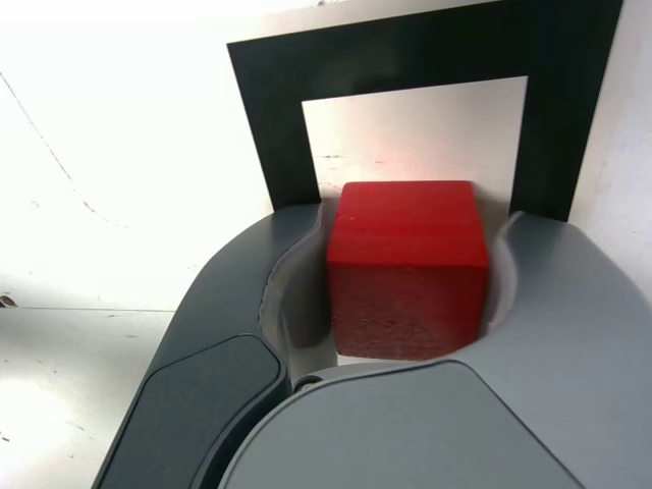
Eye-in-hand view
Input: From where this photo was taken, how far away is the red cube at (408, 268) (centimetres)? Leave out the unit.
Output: 10
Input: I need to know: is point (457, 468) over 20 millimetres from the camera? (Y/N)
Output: Y.
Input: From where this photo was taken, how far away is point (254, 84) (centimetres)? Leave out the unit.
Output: 12
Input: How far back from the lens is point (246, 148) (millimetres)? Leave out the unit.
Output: 130
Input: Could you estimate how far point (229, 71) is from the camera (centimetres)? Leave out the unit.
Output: 12
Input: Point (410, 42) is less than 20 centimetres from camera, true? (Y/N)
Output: Y.
